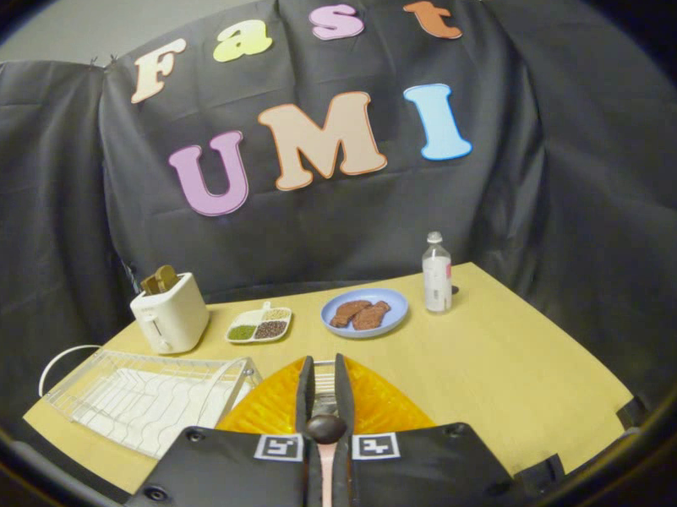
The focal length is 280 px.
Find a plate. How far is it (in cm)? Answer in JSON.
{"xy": [374, 294], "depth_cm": 68.8}
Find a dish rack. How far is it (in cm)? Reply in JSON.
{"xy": [134, 395], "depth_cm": 39.9}
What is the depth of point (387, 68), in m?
0.71
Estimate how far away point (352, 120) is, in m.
0.78
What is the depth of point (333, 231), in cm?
88.9
